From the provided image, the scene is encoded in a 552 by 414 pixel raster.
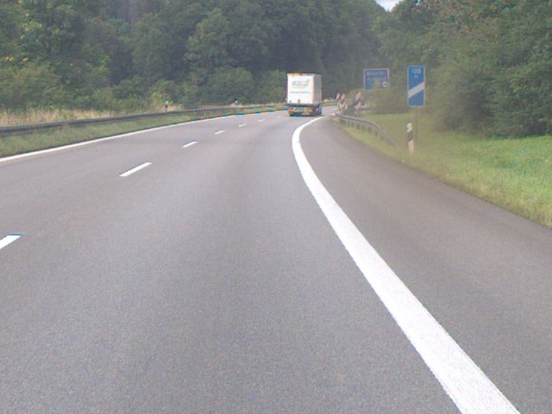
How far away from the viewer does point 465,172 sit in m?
27.0

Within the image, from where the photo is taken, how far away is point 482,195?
879 inches

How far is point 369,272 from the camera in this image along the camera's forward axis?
12.1 metres

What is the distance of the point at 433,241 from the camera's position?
1496 cm

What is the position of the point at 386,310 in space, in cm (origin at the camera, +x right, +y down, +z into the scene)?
(83, 74, 995)

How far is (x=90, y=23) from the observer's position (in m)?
73.1

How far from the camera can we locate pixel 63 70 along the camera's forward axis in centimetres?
7091

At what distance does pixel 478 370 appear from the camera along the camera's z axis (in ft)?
25.4

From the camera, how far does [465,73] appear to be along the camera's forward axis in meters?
48.0

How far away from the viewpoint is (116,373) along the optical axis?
748 cm

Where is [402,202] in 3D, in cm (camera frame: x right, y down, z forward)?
(198, -7, 2060)
